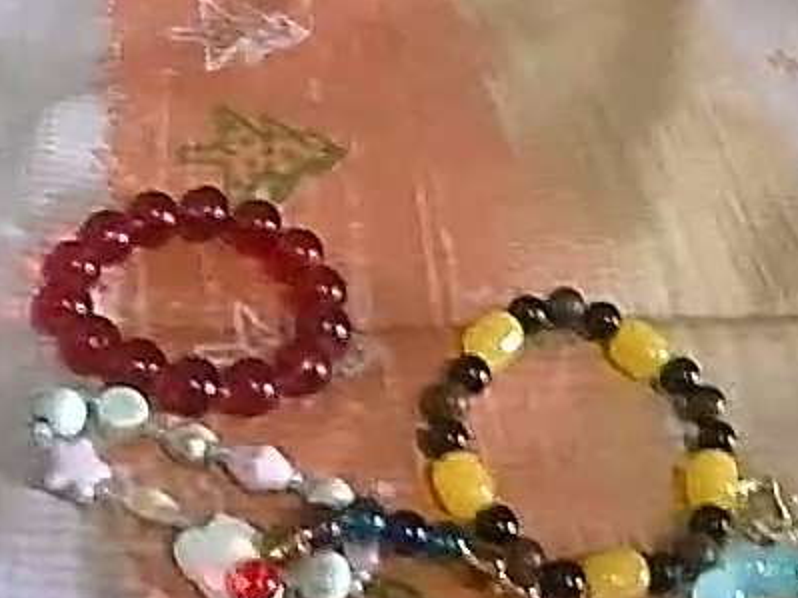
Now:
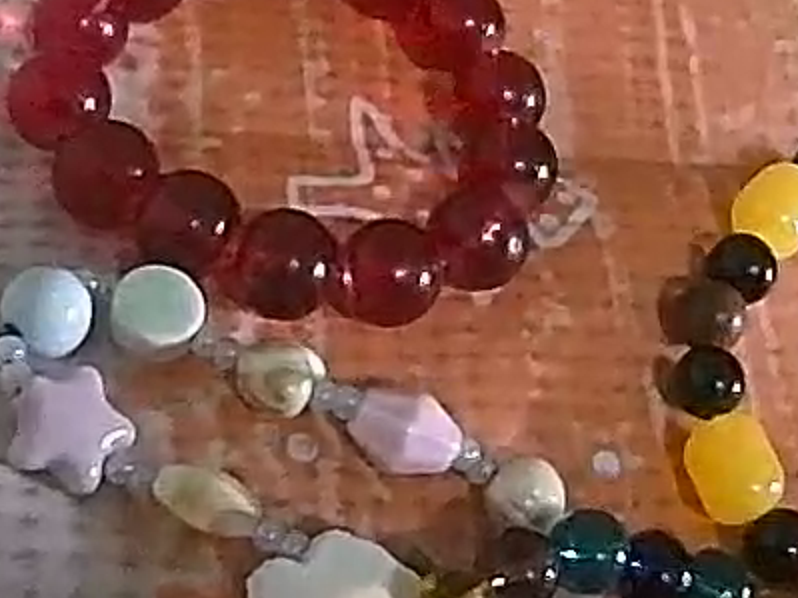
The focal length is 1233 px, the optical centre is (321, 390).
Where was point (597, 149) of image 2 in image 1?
[384, 319]
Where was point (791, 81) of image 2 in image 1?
[517, 266]
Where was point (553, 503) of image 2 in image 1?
[343, 499]
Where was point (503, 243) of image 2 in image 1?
[316, 370]
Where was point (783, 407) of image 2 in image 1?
[502, 449]
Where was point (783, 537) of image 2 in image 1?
[494, 518]
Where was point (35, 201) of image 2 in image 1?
[51, 358]
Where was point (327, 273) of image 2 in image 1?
[215, 390]
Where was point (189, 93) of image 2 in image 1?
[138, 302]
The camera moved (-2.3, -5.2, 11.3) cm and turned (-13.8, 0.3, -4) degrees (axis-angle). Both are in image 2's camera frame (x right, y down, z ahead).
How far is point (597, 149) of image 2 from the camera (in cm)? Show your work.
Same point in image 1: (384, 319)
Lens distortion: too large to triangulate
Depth ≈ 17.3 cm
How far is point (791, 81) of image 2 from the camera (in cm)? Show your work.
Same point in image 1: (517, 266)
Lens distortion: too large to triangulate
Depth ≈ 18.6 cm
